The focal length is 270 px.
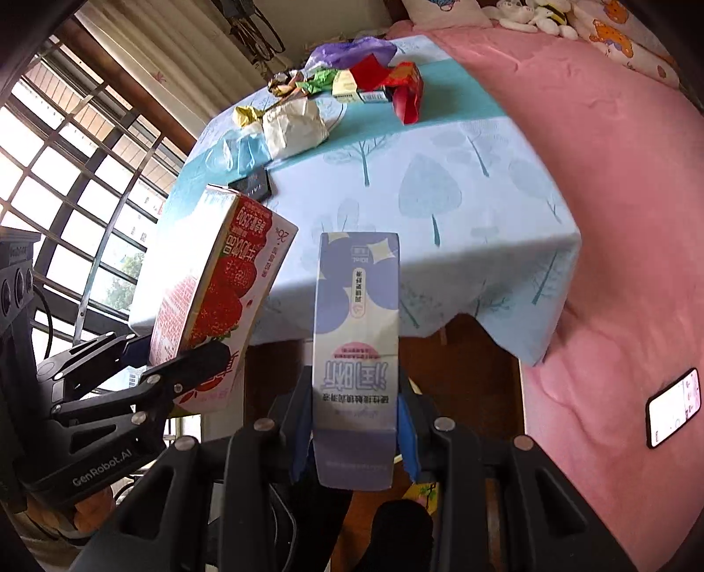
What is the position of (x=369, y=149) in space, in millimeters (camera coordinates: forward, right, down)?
(276, 19, -178)

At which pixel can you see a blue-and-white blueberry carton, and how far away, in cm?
(356,334), 10.6 cm

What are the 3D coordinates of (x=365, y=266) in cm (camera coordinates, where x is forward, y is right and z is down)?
(11.4, 0.5, -1.5)

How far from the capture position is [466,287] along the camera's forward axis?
0.244 m

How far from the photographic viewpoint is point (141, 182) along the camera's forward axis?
2.135 feet

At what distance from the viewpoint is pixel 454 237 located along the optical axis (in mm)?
203

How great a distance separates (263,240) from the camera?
0.434 feet

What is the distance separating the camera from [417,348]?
2.749ft

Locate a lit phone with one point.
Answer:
(673,406)

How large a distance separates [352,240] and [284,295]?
157 mm

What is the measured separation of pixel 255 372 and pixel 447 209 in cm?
100.0

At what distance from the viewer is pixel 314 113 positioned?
275 millimetres

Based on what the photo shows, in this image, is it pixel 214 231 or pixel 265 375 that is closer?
pixel 214 231

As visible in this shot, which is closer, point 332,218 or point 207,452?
point 207,452

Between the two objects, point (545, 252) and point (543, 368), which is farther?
point (543, 368)

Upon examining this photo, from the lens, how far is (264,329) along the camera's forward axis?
0.362 metres

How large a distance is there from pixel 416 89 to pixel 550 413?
456 mm

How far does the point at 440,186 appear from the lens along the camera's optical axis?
224mm

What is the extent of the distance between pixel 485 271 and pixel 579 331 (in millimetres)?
191
